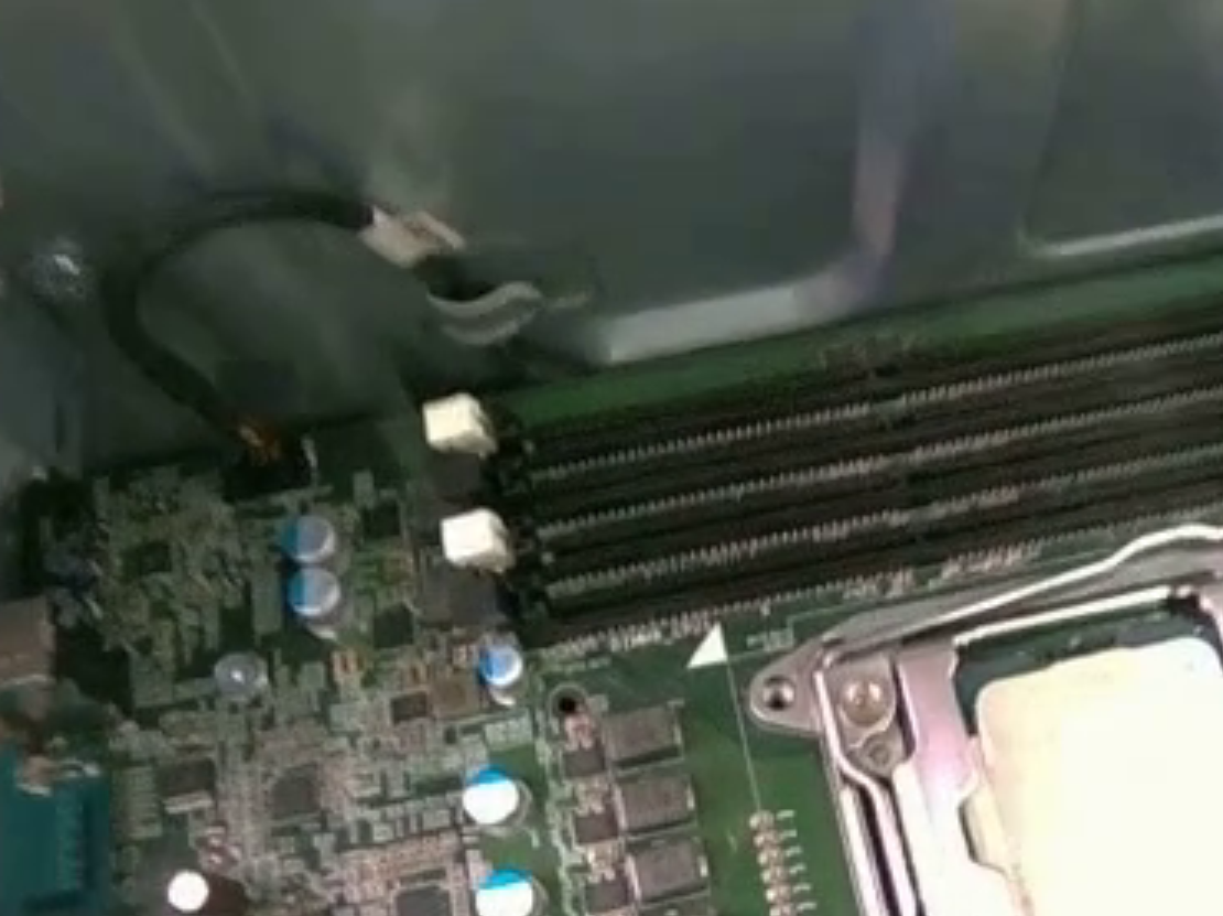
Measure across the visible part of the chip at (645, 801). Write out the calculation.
Actual size ≈ 1.2 cm
Edges: (616, 810), (692, 788)
Size in pixels = √((692 − 616)² + (810 − 788)²) = 79 px
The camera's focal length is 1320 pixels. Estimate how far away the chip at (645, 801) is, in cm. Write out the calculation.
Distance from the camera = focal length × actual size ÷ size in pixels = 1320 × 1.2 ÷ 79 = 20.1 cm
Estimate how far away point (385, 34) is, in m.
0.154
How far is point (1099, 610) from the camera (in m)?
0.206
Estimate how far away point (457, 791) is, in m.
0.199
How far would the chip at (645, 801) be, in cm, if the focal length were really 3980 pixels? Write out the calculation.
Distance from the camera = focal length × actual size ÷ size in pixels = 3980 × 1.2 ÷ 79 = 60.5 cm
